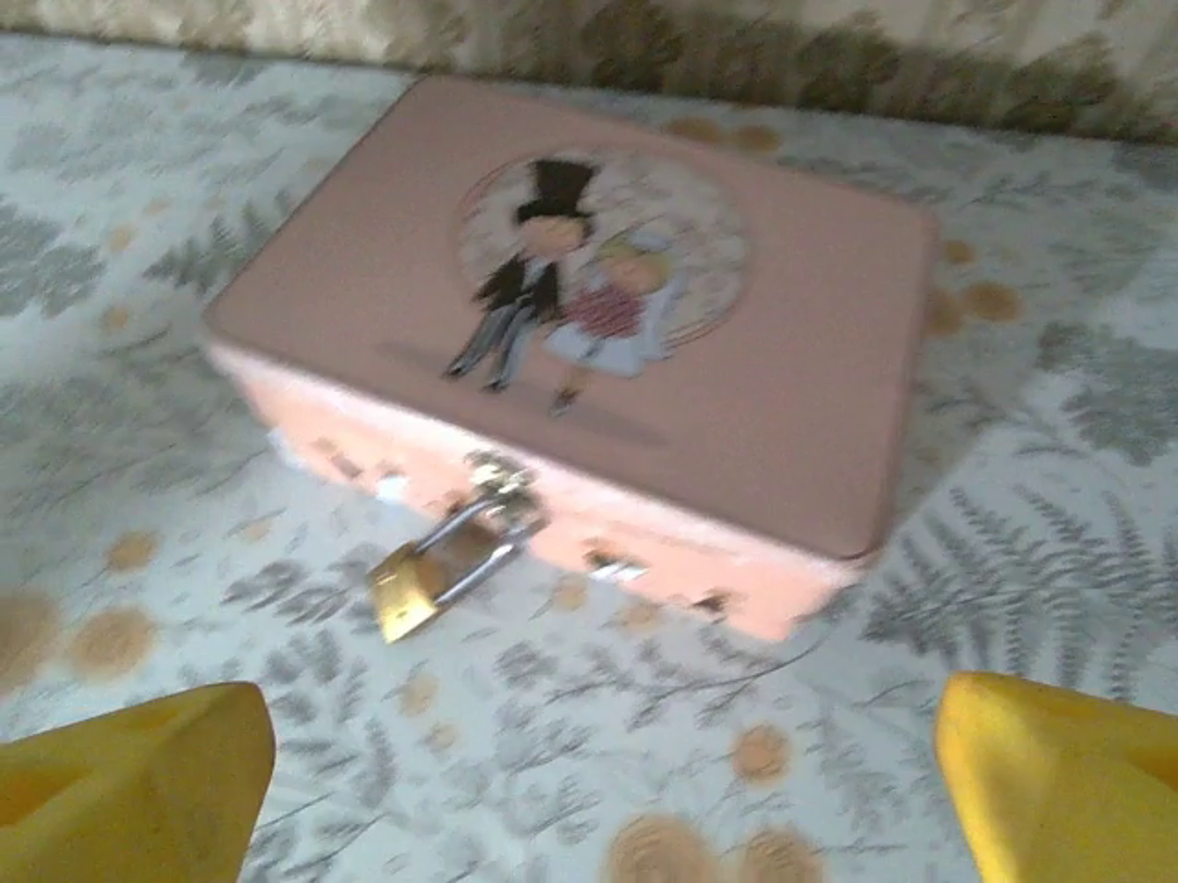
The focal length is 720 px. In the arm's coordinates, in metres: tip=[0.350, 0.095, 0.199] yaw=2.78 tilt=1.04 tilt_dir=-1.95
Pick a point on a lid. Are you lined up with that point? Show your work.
Lid: at (685, 317)
Spot straight below the gripper: (582, 849)
Error right in the picture ≈ 0.037 m
Error up in the picture ≈ 0.162 m
Picture right, in the arm's axes = (cos(yaw), sin(yaw)) = (cos(2.78), sin(2.78)) = (-0.935, 0.354)
Picture up, in the arm's axes = (-sin(yaw), cos(yaw)) = (-0.354, -0.935)
Move = error right · picture right + error up · picture up = 0.037 · (-0.935, 0.354) + 0.162 · (-0.354, -0.935) = (-0.092, -0.138) m
Target = tip + move = (0.350, 0.095) + (-0.092, -0.138) = (0.258, -0.043) m
Distance to move = √((-0.092)² + (-0.138)²) = 0.166 m
Lined up (within 0.02 m)? 0.166 ≥ 0.02, so no
